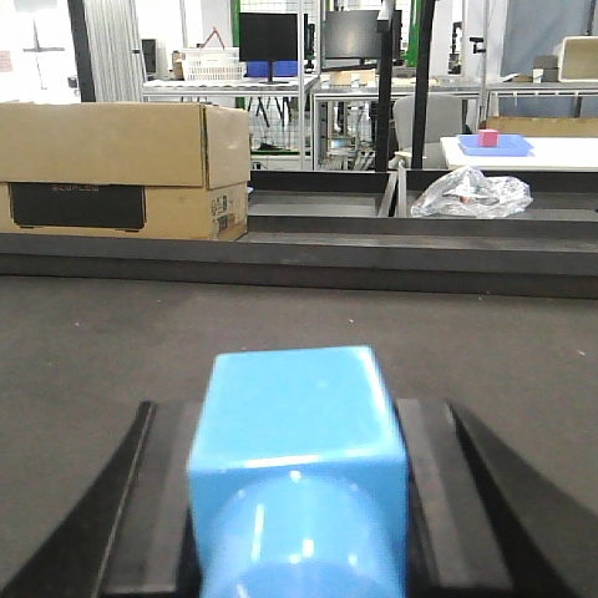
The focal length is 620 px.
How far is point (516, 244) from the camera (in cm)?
107.6
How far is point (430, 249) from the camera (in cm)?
93.0
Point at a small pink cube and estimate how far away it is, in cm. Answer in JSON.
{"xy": [487, 136], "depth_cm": 208.1}
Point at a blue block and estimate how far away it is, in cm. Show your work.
Position in the image: (299, 464)
Edges: (188, 472), (406, 472)
Span in the image = 406 − 188 = 218 px
Actual span ≈ 2.9 cm
Depth = focal length × actual span / span in the image = 620 × 2.9 / 218 = 8.2 cm
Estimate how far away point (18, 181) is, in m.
1.027
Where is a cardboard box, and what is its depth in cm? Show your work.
Position in the image: (152, 171)
Edges: (95, 104), (95, 234)
Span in the image = 234 − 104 = 130 px
Actual span ≈ 21.1 cm
Depth = focal length × actual span / span in the image = 620 × 21.1 / 130 = 100.6 cm
